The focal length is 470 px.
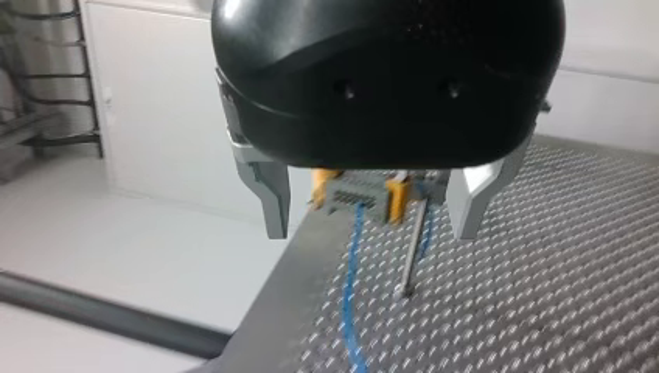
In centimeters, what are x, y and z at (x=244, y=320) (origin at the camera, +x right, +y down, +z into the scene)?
(-7.7, 10.8, 41.3)

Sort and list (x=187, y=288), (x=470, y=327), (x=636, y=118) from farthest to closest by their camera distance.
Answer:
(x=187, y=288) → (x=636, y=118) → (x=470, y=327)

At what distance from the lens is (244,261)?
162.4cm

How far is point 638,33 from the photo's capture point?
3.938ft

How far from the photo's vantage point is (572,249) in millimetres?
560

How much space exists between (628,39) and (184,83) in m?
1.306

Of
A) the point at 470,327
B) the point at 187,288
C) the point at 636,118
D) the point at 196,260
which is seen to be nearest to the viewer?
the point at 470,327

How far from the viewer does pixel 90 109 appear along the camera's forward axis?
2.008 m

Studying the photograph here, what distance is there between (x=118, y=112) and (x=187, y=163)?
300 mm

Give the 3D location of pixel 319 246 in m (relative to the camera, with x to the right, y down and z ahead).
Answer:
(-0.015, 0.054, 0.520)

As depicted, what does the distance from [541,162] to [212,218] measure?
4.360 feet

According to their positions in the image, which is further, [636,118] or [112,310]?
[636,118]

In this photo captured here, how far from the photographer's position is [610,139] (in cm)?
129.4

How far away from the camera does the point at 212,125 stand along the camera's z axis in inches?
64.26

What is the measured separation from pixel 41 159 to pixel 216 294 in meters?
1.206

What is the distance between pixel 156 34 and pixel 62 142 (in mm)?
859

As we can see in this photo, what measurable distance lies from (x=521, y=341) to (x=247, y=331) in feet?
0.795

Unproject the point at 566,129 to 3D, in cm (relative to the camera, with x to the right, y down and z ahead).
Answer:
(64.4, -18.6, 131.2)

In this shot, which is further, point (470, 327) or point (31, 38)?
point (31, 38)

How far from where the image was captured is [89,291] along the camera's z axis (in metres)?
1.437

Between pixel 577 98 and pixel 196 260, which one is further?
pixel 196 260

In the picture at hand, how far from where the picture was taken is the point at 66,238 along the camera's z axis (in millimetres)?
1642

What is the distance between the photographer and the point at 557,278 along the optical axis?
510 millimetres
